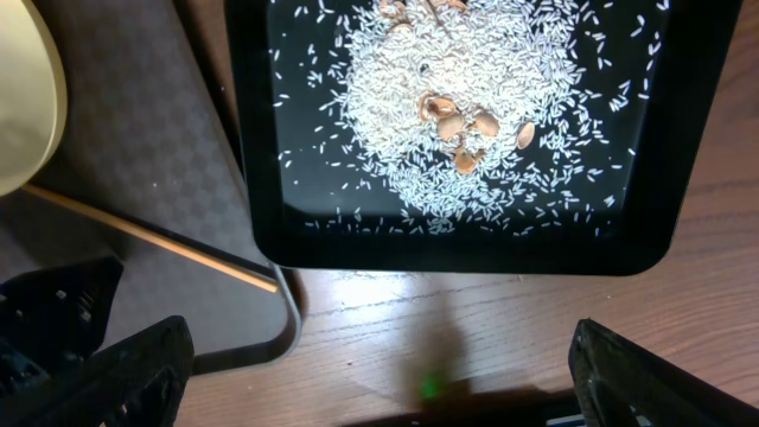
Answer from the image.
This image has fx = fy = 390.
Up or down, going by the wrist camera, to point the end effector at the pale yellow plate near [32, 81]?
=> up
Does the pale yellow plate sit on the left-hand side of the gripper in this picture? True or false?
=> true
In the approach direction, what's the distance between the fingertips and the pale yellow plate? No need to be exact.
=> about 209 millimetres
